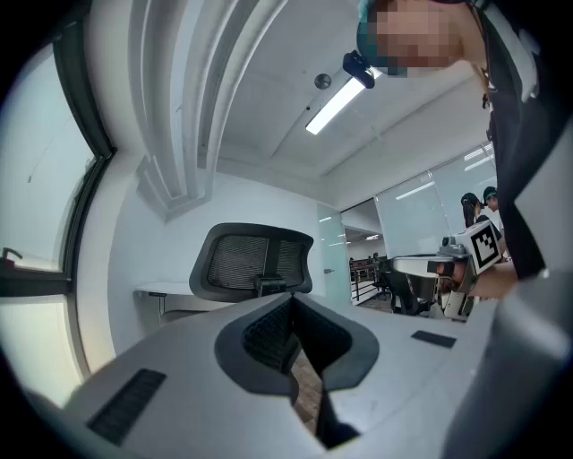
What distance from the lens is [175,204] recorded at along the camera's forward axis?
1.495m

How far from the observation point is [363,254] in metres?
3.863

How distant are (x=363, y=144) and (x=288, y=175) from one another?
182.7cm

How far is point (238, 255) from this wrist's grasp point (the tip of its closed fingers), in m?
0.224

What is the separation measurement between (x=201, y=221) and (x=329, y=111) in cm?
217.0

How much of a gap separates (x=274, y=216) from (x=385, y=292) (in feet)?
13.029

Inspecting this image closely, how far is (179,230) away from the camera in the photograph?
1.450 metres

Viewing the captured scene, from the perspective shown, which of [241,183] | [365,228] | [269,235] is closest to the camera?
[269,235]

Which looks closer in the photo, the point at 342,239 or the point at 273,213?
the point at 273,213

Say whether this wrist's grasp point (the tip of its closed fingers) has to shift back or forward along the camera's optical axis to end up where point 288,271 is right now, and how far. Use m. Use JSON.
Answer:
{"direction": "forward", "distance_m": 0.248}

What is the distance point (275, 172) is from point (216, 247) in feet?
8.720

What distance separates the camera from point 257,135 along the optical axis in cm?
212.0

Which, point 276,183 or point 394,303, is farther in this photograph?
point 276,183

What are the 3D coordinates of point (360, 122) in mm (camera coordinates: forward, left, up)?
(1967, -1327, 1970)

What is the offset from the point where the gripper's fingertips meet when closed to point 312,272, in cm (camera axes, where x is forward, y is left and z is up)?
(227.4, -42.7, -77.6)

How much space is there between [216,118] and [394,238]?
300.8 cm

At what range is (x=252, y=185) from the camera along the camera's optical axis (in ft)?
7.363

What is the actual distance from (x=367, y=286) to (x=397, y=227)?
91.97 inches

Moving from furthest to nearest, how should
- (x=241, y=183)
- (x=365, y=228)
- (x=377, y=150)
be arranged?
(x=365, y=228), (x=377, y=150), (x=241, y=183)

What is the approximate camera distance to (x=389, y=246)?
7.232ft

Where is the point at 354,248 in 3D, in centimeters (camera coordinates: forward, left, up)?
(403.0, -209.6, -67.0)

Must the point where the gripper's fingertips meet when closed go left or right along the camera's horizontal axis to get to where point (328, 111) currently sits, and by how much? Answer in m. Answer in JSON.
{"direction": "right", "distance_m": 0.472}

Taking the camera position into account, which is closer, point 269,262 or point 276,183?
point 269,262

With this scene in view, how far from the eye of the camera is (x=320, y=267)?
2525mm

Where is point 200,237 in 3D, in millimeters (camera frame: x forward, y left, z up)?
(1582, 1153, -122)

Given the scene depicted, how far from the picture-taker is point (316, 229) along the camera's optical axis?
275.6 centimetres

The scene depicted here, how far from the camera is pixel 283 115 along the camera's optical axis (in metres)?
1.763
